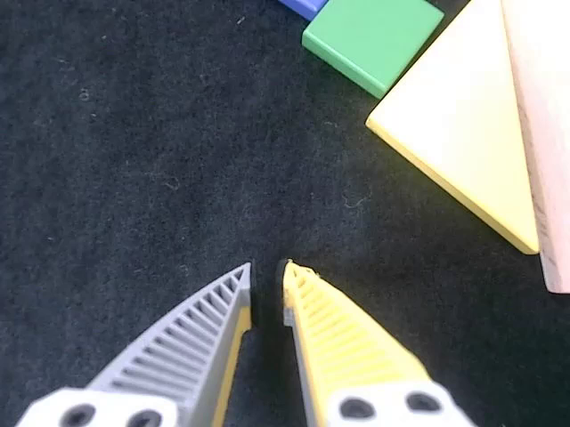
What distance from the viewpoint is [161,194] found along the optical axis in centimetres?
14.5

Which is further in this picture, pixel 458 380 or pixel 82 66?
pixel 82 66

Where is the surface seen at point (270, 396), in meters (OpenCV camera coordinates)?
(-0.002, 0.062, 0.134)

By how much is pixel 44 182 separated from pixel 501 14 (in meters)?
0.17

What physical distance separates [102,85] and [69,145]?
25mm

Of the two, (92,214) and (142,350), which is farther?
(92,214)

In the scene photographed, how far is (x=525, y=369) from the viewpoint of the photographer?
0.428 ft

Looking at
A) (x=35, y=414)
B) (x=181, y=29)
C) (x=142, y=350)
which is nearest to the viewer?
(x=35, y=414)

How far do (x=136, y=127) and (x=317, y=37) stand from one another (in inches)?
2.82

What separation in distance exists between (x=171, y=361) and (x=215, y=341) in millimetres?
11

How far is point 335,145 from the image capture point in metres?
0.14

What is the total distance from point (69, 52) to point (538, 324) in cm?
19.1

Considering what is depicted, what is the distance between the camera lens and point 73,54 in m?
0.15

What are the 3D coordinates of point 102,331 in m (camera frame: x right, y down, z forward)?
(-0.060, 0.042, 0.141)

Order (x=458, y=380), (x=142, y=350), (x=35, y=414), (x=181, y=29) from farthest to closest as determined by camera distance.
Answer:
(x=181, y=29) → (x=458, y=380) → (x=142, y=350) → (x=35, y=414)

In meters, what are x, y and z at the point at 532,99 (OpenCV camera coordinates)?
(0.084, -0.036, 0.134)

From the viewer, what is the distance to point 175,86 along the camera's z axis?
0.491ft

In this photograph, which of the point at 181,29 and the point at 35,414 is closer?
the point at 35,414

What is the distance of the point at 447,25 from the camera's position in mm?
147

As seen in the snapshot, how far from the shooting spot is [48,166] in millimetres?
149

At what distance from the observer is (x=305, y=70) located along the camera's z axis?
14.8 centimetres

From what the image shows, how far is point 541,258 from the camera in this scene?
13.3 cm
